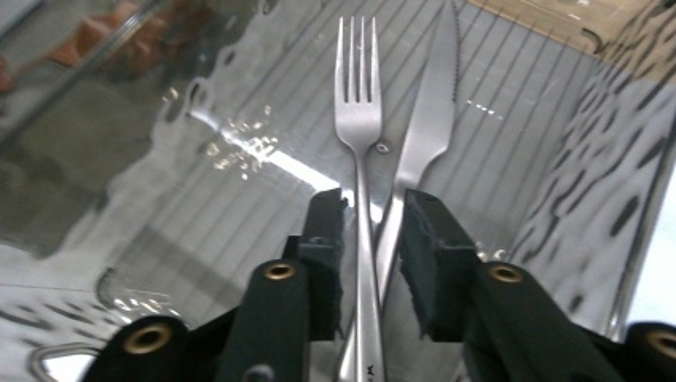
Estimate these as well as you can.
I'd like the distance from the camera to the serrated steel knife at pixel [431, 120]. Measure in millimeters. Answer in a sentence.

Measured from the camera, the serrated steel knife at pixel [431, 120] is 173 mm away.

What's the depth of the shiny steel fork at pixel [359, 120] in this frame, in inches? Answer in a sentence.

The estimated depth of the shiny steel fork at pixel [359, 120] from the camera is 6.9 in.

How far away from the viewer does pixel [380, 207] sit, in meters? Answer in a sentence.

Relative to the camera, pixel [380, 207] sits at a depth of 0.162 m.

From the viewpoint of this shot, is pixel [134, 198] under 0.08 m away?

nope

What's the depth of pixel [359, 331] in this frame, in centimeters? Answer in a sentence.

From the viewpoint of this photo, pixel [359, 331] is 13.8 cm away.

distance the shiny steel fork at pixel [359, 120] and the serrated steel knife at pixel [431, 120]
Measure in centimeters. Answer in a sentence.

The distance separating the shiny steel fork at pixel [359, 120] and the serrated steel knife at pixel [431, 120] is roughly 3.6 cm.

